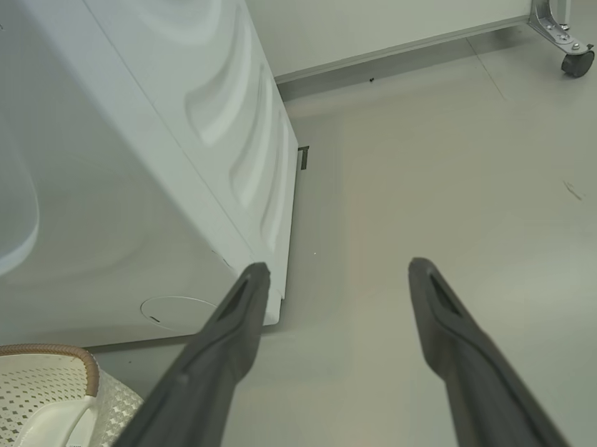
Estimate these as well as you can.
Distance of the spot at pixel <227, 217> from the lens?
[A] 142.6 centimeters [B] 40.4 centimeters [C] 75.8 centimeters [D] 267.9 centimeters
B

How far is the spot at pixel <345, 302> from where the picture was taken?
[A] 112.9 centimeters [B] 51.3 centimeters [C] 76.1 centimeters [D] 167.5 centimeters
B

Estimate the camera's range to the spot at pixel <553, 223>.
[A] 49.0 centimeters [B] 102.7 centimeters [C] 11.2 centimeters [D] 23.4 centimeters
A

What's the depth to the spot at pixel <337, 58>?
[A] 84.1 centimeters [B] 364.7 centimeters [C] 175.2 centimeters
A

